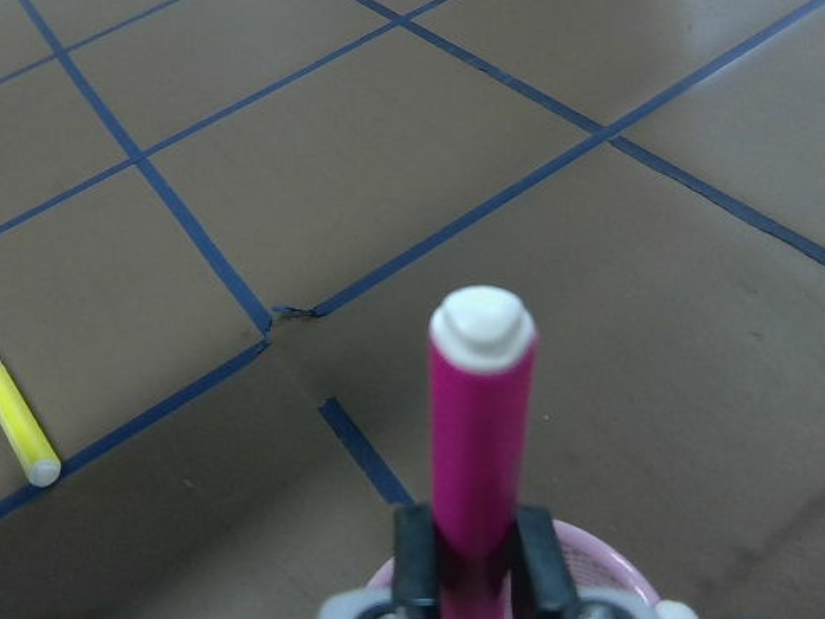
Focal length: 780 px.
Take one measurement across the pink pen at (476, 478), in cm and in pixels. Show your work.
Physical size: about 1.4 cm
Edge pixels: (434, 478), (518, 478)
Size in pixels = 518 - 434 = 84 px
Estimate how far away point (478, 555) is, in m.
0.138
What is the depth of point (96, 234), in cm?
52.5
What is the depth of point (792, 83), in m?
0.486
